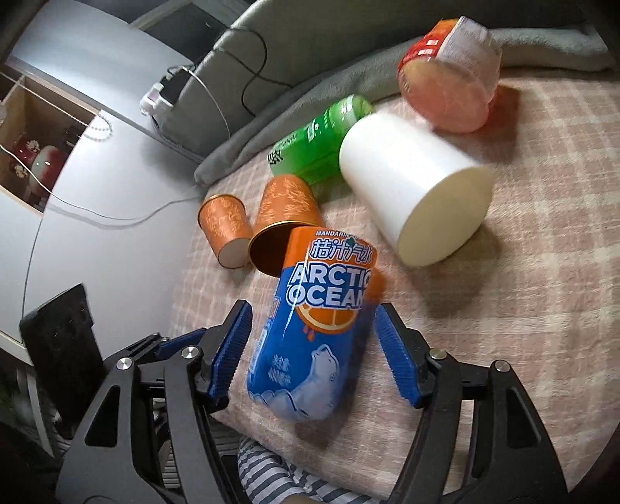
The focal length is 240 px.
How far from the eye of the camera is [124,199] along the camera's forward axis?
433 millimetres

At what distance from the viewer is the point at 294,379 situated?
0.387ft

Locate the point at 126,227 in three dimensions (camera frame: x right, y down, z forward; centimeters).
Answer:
(-43.6, -4.1, 43.8)

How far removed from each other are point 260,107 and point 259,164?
105 millimetres

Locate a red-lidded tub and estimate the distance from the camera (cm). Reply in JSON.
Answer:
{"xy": [450, 77], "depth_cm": 11.3}

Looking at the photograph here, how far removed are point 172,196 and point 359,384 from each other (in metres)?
0.592

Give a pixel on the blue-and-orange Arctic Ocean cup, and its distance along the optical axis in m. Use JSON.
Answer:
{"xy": [314, 329], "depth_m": 0.129}

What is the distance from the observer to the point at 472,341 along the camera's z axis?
0.110 metres

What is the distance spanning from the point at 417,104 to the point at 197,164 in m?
0.592

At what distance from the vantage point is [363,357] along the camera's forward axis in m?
0.155

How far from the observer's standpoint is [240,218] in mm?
289

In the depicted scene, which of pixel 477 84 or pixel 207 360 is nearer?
pixel 207 360

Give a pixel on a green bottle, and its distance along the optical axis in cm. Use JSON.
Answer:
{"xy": [317, 144], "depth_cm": 20.2}

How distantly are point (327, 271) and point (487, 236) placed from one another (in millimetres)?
111

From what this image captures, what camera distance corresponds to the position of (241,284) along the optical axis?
0.292 metres

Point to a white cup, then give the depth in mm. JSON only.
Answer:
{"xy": [414, 190], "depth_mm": 100}

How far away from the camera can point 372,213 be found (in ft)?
0.480

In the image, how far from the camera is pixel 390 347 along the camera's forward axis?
90 millimetres

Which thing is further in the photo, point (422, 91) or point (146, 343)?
point (146, 343)

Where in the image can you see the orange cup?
(284, 229)

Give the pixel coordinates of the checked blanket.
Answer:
(522, 310)

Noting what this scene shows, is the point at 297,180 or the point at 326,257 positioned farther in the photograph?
the point at 297,180

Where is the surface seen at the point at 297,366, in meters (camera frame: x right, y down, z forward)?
(-0.008, 0.067, 0.121)
